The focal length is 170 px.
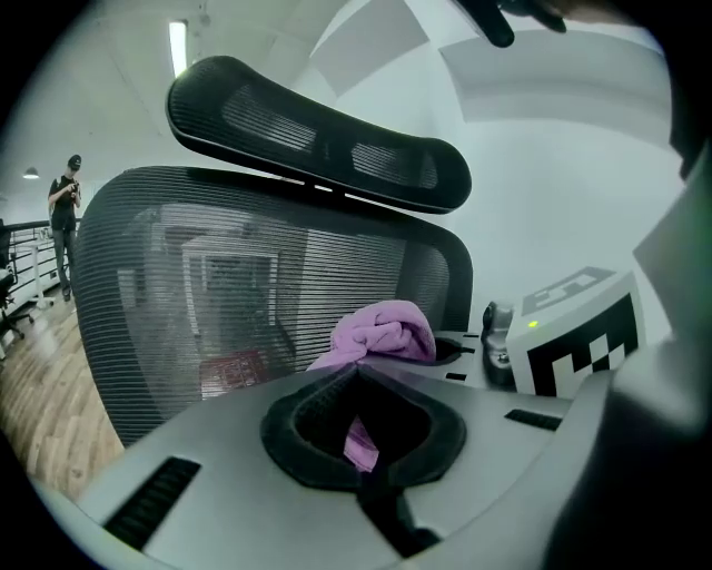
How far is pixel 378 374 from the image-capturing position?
0.087 m

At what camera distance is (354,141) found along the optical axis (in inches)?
6.17

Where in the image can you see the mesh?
(221, 278)

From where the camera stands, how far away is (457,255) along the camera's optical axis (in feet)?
0.926

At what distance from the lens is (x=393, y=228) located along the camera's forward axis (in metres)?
0.237

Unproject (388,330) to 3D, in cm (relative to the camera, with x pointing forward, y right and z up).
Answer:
(13.3, 2.8, -3.9)

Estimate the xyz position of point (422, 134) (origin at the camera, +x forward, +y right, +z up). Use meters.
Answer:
(0.245, 0.130, 0.286)

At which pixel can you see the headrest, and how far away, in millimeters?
[324,134], 139 millimeters

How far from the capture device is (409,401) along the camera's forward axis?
0.062 m

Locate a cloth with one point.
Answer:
(359,435)

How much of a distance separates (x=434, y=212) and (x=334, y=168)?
14.7 centimetres

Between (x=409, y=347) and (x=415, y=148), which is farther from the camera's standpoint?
(x=415, y=148)

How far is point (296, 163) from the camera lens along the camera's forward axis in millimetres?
132

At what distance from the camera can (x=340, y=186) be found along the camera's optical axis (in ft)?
0.527

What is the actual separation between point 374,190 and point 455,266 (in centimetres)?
21.2

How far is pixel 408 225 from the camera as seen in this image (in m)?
0.250

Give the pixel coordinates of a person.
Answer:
(65, 205)

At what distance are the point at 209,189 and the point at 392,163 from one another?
0.207 metres

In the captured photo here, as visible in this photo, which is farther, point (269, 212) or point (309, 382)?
point (269, 212)

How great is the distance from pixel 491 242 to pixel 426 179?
25.7 cm
